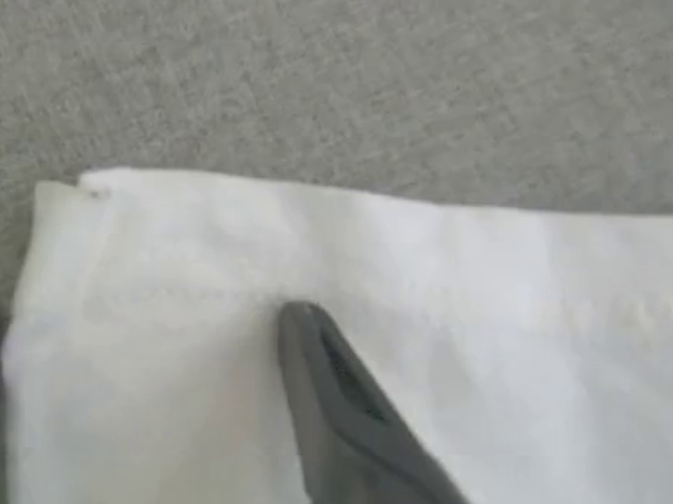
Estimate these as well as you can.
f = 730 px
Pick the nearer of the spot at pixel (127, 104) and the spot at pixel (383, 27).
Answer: the spot at pixel (127, 104)
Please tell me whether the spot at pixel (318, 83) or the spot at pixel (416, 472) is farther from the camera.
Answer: the spot at pixel (318, 83)
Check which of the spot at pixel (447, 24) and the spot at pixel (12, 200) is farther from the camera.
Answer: the spot at pixel (447, 24)
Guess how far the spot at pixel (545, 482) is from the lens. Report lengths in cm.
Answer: 11.3 cm
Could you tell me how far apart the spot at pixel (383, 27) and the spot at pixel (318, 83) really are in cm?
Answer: 1.9 cm
